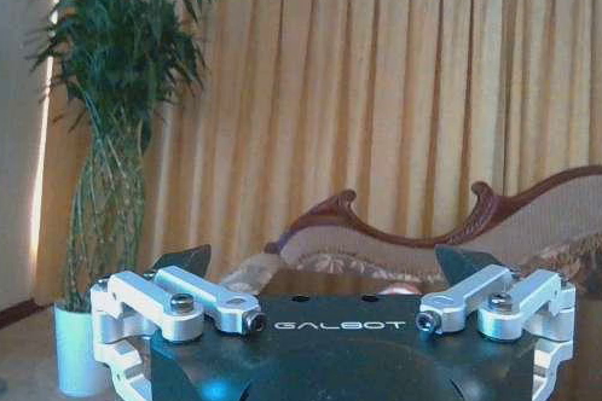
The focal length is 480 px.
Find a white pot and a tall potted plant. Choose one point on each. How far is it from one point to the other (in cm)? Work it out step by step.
White pot: pixel (85, 378), depth ≈ 190.1 cm
Tall potted plant: pixel (122, 47), depth ≈ 194.1 cm
Difference in the image plane ≈ 134.9 cm
Depth difference = 194.1 - 190.1 = 4.0 cm
Straight-line distance = √(difference in the image plane² + depth difference²) = √(134.9² + 4.0²) = 135.0 cm
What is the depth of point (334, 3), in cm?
262.7
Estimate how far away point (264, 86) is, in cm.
265.3
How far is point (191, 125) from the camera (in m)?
2.689
